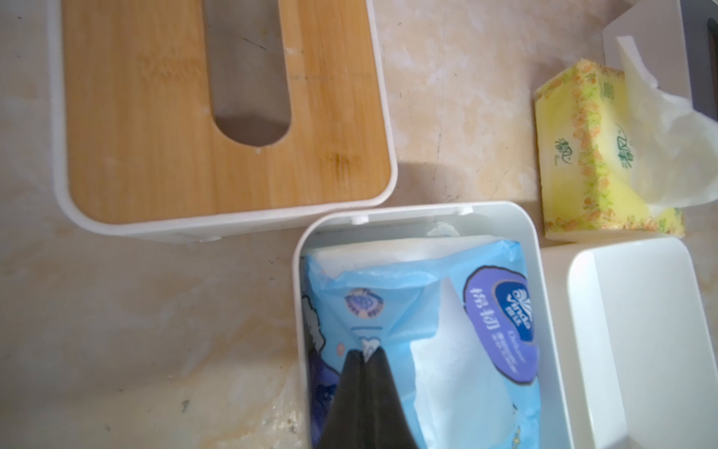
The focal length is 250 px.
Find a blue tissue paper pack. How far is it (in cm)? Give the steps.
Pixel: (462, 295)
Endpoints: (310, 349), (533, 341)
Span in pixels = sqrt((533 - 310)**2 + (349 - 341)**2) = 223 px
Real span ~ 9.6 cm
Depth = focal length * real span / span in pixels = 250 * 9.6 / 223 = 10.8 cm
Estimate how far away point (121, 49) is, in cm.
9.0
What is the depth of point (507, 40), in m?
0.23
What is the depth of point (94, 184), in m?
0.08
